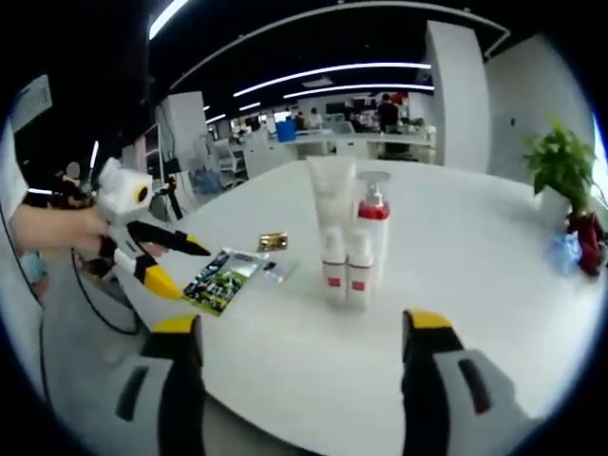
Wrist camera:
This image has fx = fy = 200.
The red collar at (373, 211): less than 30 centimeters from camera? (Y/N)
Y.
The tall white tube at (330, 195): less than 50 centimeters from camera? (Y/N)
Y.
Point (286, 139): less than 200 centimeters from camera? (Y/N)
N.
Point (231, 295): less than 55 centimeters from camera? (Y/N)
Y.
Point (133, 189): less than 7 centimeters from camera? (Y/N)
N.
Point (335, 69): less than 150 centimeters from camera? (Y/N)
N.
